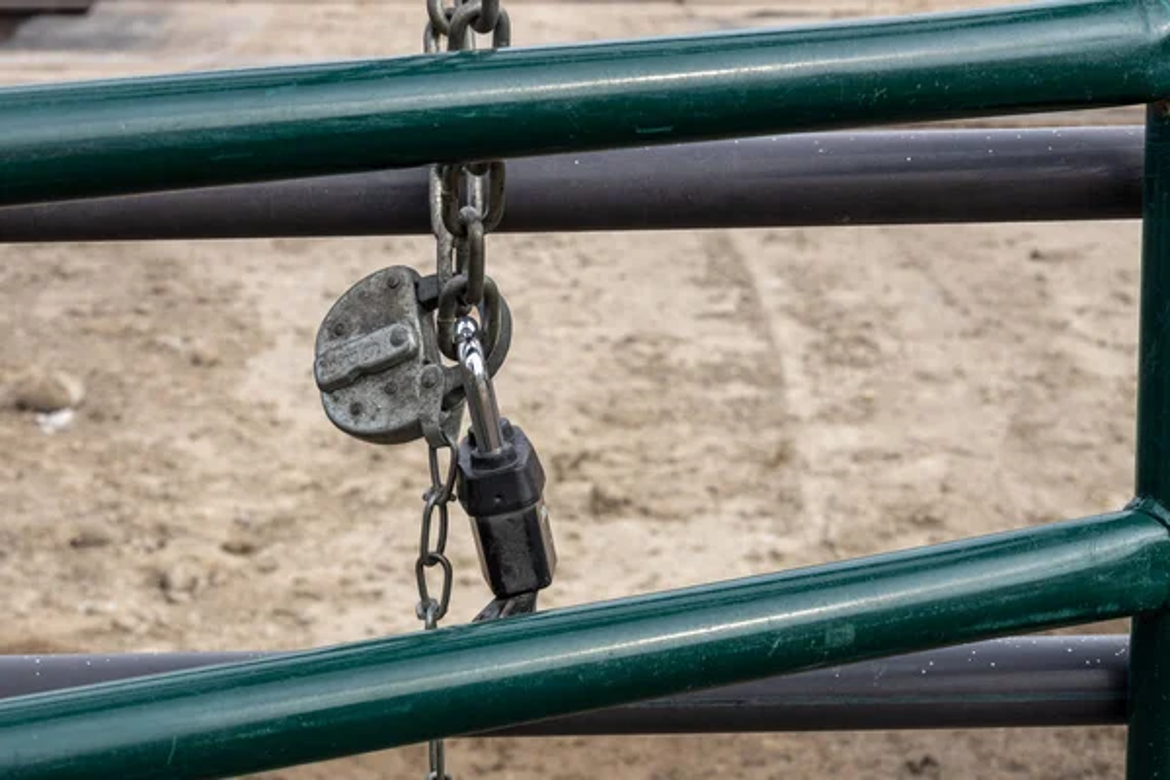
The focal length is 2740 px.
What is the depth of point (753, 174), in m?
1.406
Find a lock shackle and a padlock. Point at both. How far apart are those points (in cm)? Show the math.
Lock shackle: pixel (478, 387), depth ≈ 123.8 cm
Padlock: pixel (502, 484), depth ≈ 126.7 cm
Difference in the image plane ≈ 4.6 cm
Depth difference = 126.7 - 123.8 = 2.9 cm
Total distance = √(difference in the image plane² + depth difference²) = √(4.6² + 2.9²) = 5.4 cm
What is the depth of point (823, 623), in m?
1.172
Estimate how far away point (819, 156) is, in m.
1.405
